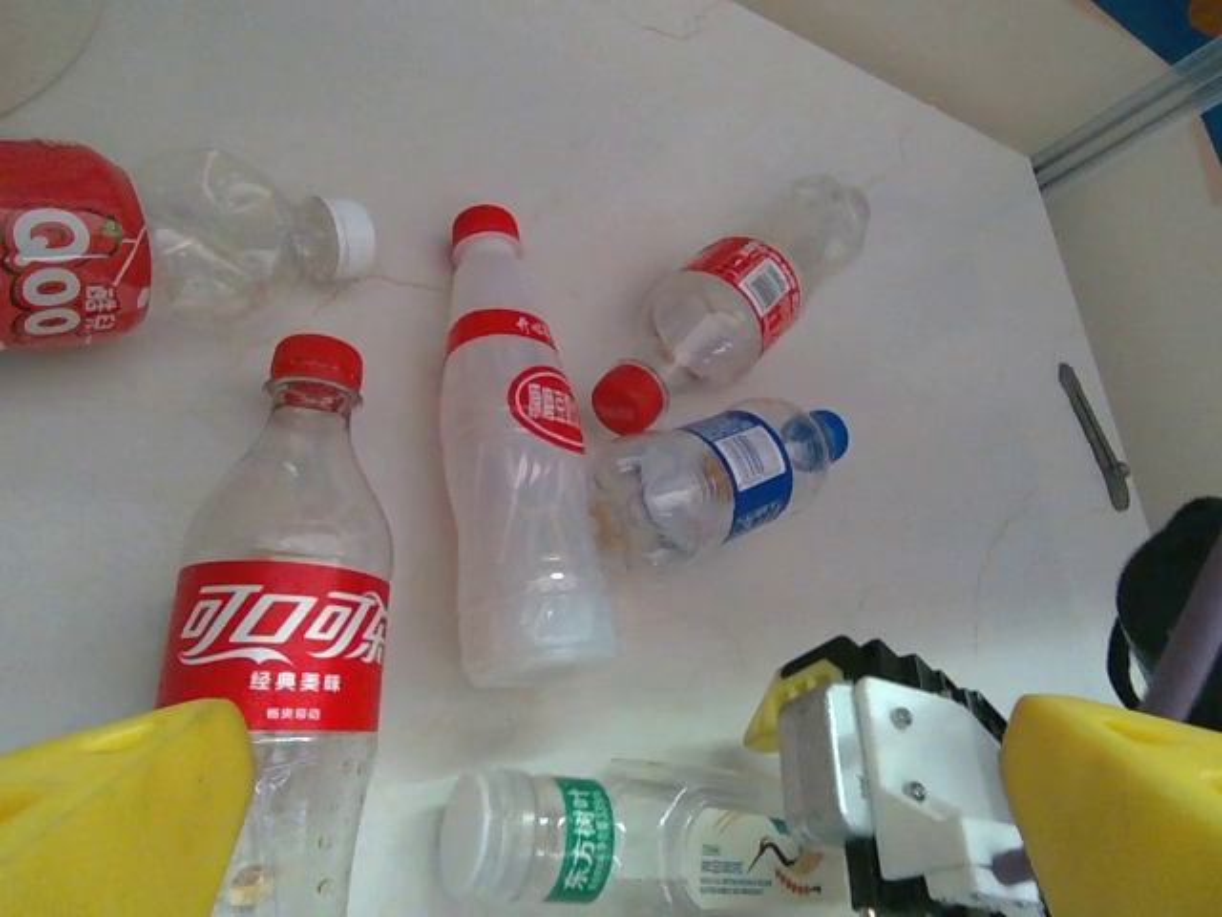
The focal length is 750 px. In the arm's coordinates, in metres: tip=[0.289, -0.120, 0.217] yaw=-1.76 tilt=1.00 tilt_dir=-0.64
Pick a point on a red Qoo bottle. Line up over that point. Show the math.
Red Qoo bottle: at (77, 237)
Spot straight below the gripper: (328, 761)
Offset right in the picture ≈ -0.090 m
Offset up in the picture ≈ 0.135 m
Picture right, in the arm's axes = (cos(yaw), sin(yaw)) = (cos(-1.76), sin(-1.76)) = (-0.188, -0.982)
Picture up, in the arm's axes = (-sin(yaw), cos(yaw)) = (0.982, -0.188)
Move = offset right * picture right + offset up * picture up = -0.090 * (-0.188, -0.982) + 0.135 * (0.982, -0.188) = (0.149, 0.063) m
Goal = tip + move = (0.289, -0.120) + (0.149, 0.063) = (0.438, -0.057) m
Length of the move = sqrt(0.149^2 + 0.063^2) = 0.162 m
Lined up already (within 0.02 m)? 0.162 >= 0.02, so no
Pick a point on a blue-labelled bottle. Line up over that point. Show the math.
Blue-labelled bottle: at (736, 480)
Spot straight below the gripper: (328, 761)
Offset right in the picture ≈ 0.151 m
Offset up in the picture ≈ 0.113 m
Picture right, in the arm's axes = (cos(yaw), sin(yaw)) = (cos(-1.76), sin(-1.76)) = (-0.188, -0.982)
Picture up, in the arm's axes = (-sin(yaw), cos(yaw)) = (0.982, -0.188)
Move = offset right * picture right + offset up * picture up = 0.151 * (-0.188, -0.982) + 0.113 * (0.982, -0.188) = (0.083, -0.170) m
Goal = tip + move = (0.289, -0.120) + (0.083, -0.170) = (0.372, -0.290) m
Length of the move = sqrt(0.083^2 + (-0.170)^2) = 0.189 m
Lined up already (within 0.02 m)? 0.189 >= 0.02, so no
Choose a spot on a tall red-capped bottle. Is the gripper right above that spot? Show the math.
Tall red-capped bottle: at (518, 480)
Spot straight below the gripper: (328, 761)
Offset right in the picture ≈ 0.055 m
Offset up in the picture ≈ 0.096 m
Picture right, in the arm's axes = (cos(yaw), sin(yaw)) = (cos(-1.76), sin(-1.76)) = (-0.188, -0.982)
Picture up, in the arm's axes = (-sin(yaw), cos(yaw)) = (0.982, -0.188)
Move = offset right * picture right + offset up * picture up = 0.055 * (-0.188, -0.982) + 0.096 * (0.982, -0.188) = (0.084, -0.072) m
Goal = tip + move = (0.289, -0.120) + (0.084, -0.072) = (0.373, -0.192) m
Length of the move = sqrt(0.084^2 + (-0.072)^2) = 0.111 m
Lined up (within 0.02 m)? 0.111 >= 0.02, so no
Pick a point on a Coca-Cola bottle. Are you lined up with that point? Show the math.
Coca-Cola bottle: at (277, 612)
Spot straight below the gripper: (328, 761)
Offset right in the picture ≈ -0.020 m
Offset up in the picture ≈ 0.038 m
Picture right, in the arm's axes = (cos(yaw), sin(yaw)) = (cos(-1.76), sin(-1.76)) = (-0.188, -0.982)
Picture up, in the arm's axes = (-sin(yaw), cos(yaw)) = (0.982, -0.188)
Move = offset right * picture right + offset up * picture up = -0.020 * (-0.188, -0.982) + 0.038 * (0.982, -0.188) = (0.041, 0.012) m
Goal = tip + move = (0.289, -0.120) + (0.041, 0.012) = (0.330, -0.108) m
Length of the move = sqrt(0.041^2 + 0.012^2) = 0.043 m
Lined up (within 0.02 m)? 0.043 >= 0.02, so no
